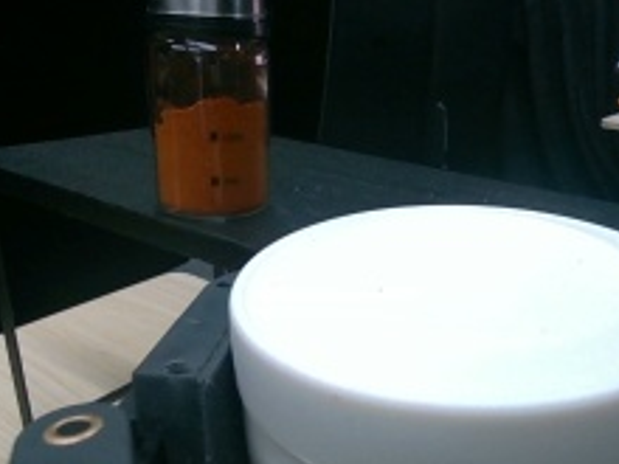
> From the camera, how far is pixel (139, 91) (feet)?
I'd estimate 5.2 feet.
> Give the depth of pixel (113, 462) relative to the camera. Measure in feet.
Roughly 0.2 feet.
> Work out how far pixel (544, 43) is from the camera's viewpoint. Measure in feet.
6.7 feet or so.
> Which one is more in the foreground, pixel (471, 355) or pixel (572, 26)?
The nearer one is pixel (471, 355).
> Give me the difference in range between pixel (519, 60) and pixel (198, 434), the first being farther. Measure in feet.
That's about 6.7 feet.
